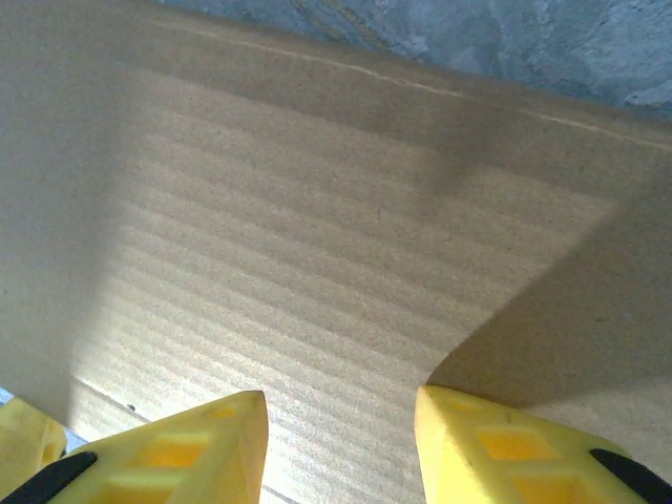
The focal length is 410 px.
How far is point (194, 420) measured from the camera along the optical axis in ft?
0.249

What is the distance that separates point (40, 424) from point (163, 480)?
0.581ft

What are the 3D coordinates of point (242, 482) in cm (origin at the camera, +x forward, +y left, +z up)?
(7.2, 1.7, -4.1)

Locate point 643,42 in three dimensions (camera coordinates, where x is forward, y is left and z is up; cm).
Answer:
(9.8, -7.4, 5.1)

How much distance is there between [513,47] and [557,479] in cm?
10.1

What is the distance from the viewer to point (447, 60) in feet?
0.375

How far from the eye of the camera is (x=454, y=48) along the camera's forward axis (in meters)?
0.113

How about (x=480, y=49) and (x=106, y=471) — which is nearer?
(x=106, y=471)

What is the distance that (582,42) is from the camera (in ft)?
0.336

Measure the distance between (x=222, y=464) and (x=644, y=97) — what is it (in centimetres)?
12.5

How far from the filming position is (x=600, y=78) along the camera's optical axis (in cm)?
10.4

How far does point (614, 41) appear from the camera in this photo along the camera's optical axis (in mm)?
100

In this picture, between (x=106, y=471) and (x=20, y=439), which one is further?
(x=20, y=439)

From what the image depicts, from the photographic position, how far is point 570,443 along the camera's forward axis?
0.065 metres

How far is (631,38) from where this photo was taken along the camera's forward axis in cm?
9.9
